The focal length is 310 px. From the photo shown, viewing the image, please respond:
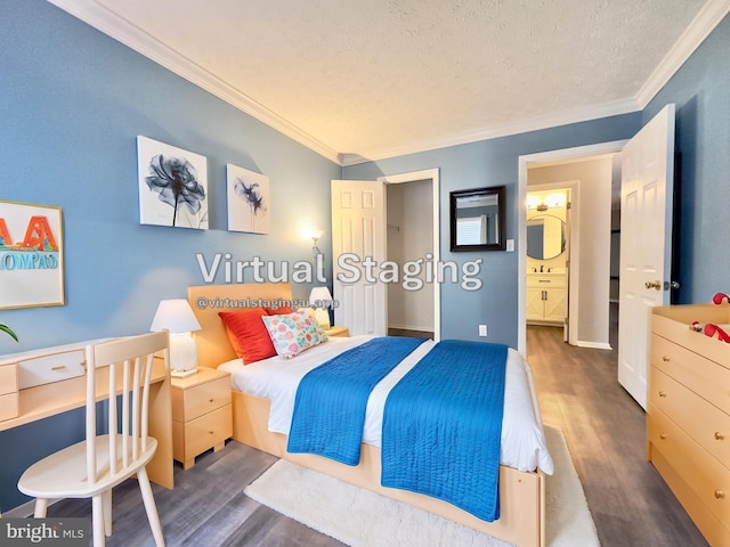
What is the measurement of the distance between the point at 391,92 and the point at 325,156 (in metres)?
1.42

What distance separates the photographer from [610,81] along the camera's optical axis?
251 cm

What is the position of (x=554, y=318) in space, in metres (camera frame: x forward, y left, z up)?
(5.44, -3.34, -0.79)

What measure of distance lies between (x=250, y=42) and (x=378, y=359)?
7.35ft

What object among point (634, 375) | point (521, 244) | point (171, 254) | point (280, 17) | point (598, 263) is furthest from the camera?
point (598, 263)

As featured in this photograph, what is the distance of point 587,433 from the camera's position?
2.14m

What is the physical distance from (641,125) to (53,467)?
4.58 meters

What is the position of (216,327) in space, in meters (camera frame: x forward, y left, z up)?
(2.40, 1.16, -0.42)

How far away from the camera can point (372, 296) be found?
12.7 feet

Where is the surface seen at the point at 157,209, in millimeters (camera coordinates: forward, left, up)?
(2033, 1361, 424)

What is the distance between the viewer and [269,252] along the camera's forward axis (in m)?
3.02

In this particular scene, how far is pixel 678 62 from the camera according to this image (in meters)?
2.16

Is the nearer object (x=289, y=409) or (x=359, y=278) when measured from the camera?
(x=289, y=409)

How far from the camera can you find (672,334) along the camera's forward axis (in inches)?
62.4

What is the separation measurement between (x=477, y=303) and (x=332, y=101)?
258 cm

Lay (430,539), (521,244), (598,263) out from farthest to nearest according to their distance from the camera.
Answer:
(598,263) > (521,244) > (430,539)

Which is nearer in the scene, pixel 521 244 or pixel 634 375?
pixel 634 375

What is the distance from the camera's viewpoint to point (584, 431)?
2.17 m

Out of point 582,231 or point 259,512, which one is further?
point 582,231

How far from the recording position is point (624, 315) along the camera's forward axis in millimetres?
2857

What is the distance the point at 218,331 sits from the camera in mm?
2416

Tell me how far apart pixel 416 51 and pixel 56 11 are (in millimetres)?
2033

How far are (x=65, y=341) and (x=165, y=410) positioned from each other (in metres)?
0.64
